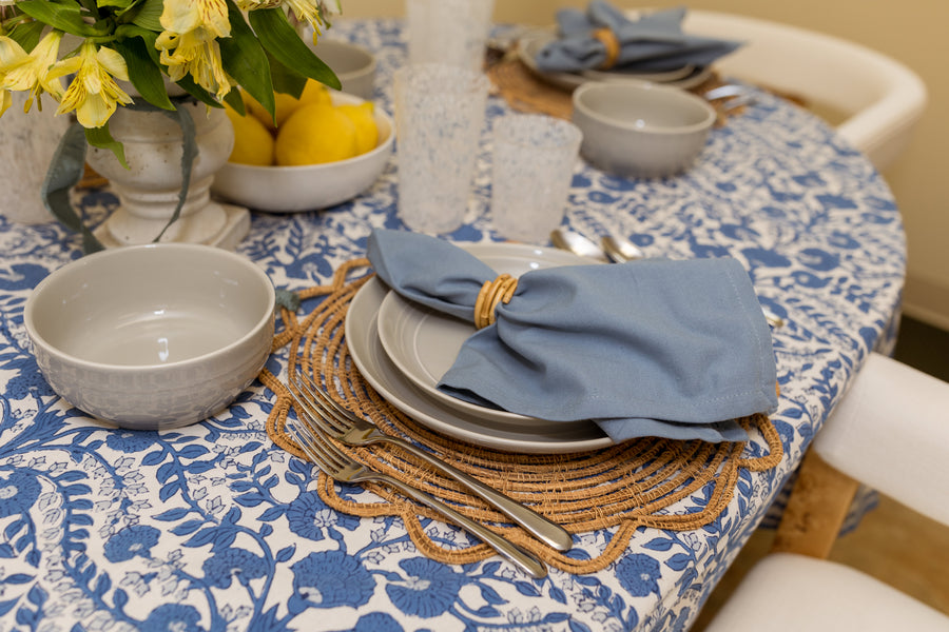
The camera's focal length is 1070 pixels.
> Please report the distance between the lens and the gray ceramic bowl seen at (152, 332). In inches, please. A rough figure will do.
Approx. 28 in
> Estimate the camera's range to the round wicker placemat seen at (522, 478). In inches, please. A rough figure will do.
Approx. 25 in
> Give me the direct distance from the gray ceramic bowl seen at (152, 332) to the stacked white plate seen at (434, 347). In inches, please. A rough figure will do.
Approx. 7 in
